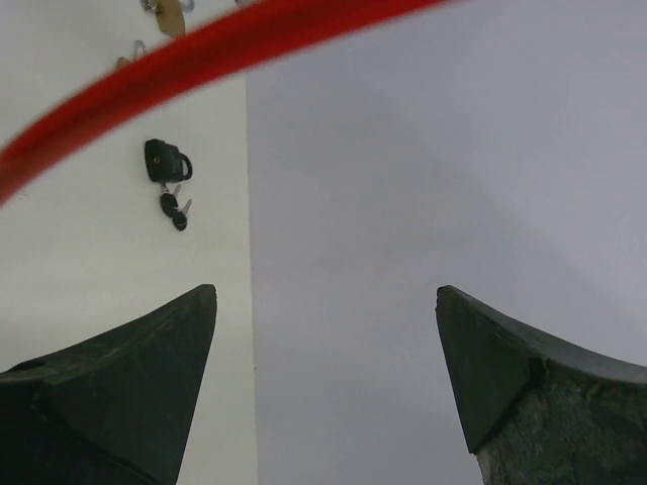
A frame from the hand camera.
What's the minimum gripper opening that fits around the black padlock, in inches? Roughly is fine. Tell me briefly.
2 inches wide.
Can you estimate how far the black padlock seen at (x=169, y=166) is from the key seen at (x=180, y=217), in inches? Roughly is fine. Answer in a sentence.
I get 3 inches.
